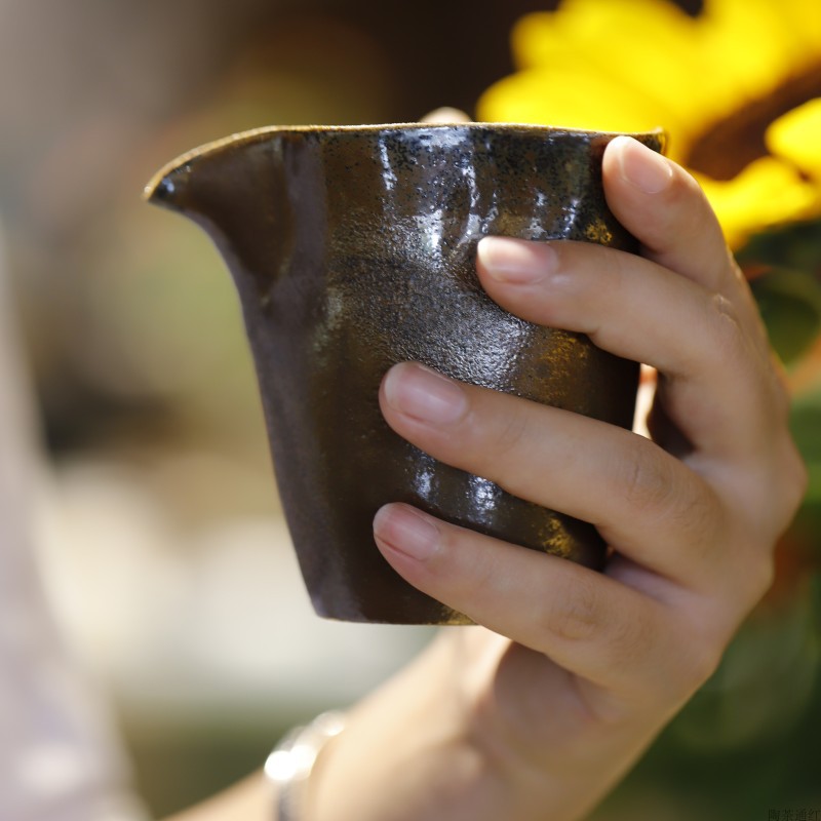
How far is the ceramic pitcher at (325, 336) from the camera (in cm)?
38.8
